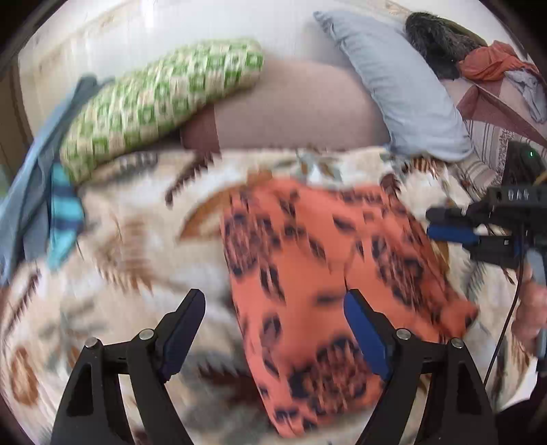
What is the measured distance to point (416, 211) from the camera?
29.5 centimetres

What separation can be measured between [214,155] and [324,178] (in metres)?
0.218

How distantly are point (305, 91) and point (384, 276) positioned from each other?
1.498 ft

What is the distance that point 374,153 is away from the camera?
0.409 metres

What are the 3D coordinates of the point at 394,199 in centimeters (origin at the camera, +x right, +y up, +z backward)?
(18.4, 5.5, -27.4)

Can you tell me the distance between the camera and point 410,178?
0.385 meters

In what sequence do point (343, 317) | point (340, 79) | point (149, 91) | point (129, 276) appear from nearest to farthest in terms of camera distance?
point (343, 317), point (129, 276), point (149, 91), point (340, 79)

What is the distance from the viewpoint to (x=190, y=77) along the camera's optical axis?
30.2cm

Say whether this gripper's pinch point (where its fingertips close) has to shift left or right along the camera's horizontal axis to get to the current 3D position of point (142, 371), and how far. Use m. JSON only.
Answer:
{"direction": "left", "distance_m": 0.041}

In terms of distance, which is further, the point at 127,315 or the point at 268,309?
the point at 127,315

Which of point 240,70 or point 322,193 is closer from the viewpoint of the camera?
point 322,193

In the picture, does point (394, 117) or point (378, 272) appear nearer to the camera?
point (378, 272)

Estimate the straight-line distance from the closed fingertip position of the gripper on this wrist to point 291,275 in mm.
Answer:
48

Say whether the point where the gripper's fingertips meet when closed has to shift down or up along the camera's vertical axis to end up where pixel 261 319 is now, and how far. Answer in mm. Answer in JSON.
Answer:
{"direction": "down", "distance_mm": 31}

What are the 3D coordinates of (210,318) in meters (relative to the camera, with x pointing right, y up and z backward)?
(-0.066, -0.088, -0.204)

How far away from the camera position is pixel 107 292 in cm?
20.6

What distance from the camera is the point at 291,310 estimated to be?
0.156m

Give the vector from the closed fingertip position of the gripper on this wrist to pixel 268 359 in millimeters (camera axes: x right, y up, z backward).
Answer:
(-2, -56, -5)

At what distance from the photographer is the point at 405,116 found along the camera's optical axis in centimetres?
35.4

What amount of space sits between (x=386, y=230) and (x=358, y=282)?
8.0cm

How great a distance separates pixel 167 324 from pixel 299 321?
105 millimetres

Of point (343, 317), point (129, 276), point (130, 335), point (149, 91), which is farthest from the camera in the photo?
point (149, 91)

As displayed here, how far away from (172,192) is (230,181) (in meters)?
0.109

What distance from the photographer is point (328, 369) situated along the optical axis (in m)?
0.132

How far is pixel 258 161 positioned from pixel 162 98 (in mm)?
244

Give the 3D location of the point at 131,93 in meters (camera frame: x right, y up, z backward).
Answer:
(-0.295, 0.296, -0.287)

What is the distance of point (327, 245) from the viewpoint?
0.698ft
